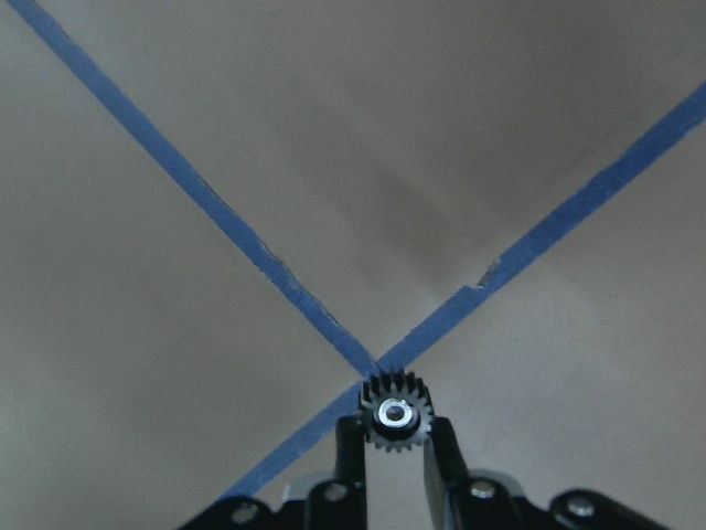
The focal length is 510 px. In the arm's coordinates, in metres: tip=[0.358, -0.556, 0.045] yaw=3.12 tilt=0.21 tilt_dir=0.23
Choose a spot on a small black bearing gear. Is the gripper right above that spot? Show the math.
Small black bearing gear: pixel (395, 407)
Where the gripper would land: (393, 449)
Offset right in the image ≈ 0.001 m
Offset up in the image ≈ 0.013 m
Image right, in the arm's axes = (cos(yaw), sin(yaw)) = (cos(3.12), sin(3.12)) = (-1.000, 0.022)
Image up, in the arm's axes = (-sin(yaw), cos(yaw)) = (-0.022, -1.000)
Move = offset right · image right + offset up · image up = 0.001 · (-1.000, 0.022) + 0.013 · (-0.022, -1.000) = (-0.001, -0.013) m
Target = tip + move = (0.358, -0.556) + (-0.001, -0.013) = (0.357, -0.569) m
Distance to move = √((-0.001)² + (-0.013)²) = 0.013 m
Lined up (within 0.02 m)? 0.013 < 0.02, so yes
